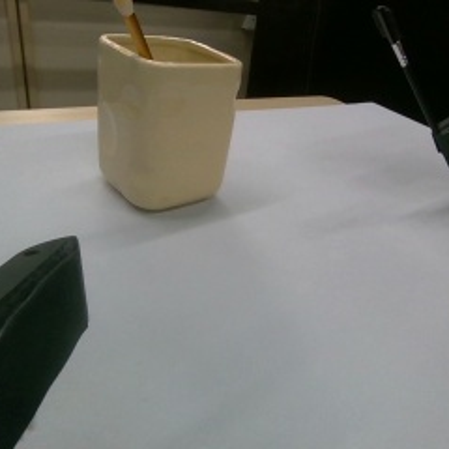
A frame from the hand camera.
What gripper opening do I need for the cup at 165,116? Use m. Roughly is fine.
0.10 metres
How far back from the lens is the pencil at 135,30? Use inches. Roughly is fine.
9 inches
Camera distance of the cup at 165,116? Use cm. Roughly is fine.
26 centimetres
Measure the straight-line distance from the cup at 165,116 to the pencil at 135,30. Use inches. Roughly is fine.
2 inches
